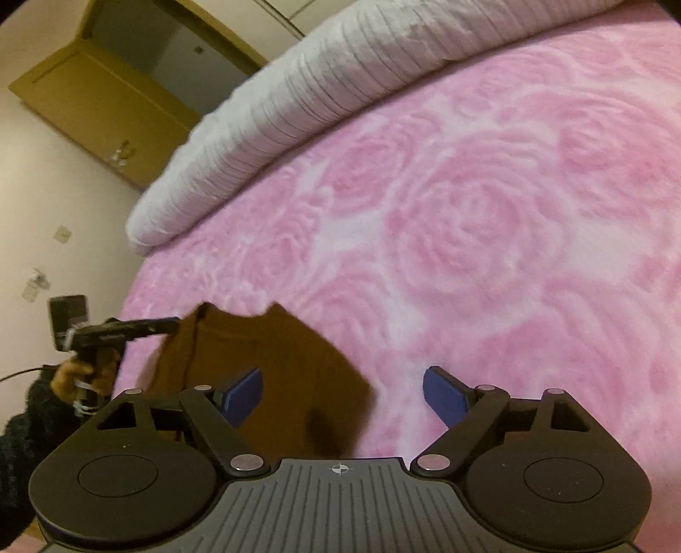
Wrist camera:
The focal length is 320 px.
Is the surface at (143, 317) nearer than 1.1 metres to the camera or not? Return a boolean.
True

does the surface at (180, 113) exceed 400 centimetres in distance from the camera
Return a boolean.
False

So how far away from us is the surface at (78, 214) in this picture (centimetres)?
Roughly 128 centimetres.

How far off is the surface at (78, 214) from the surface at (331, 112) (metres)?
Around 1.74 metres.

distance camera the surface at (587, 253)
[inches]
It's roughly 4 inches from the lens.

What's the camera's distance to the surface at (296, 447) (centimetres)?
I'd say 16 centimetres.

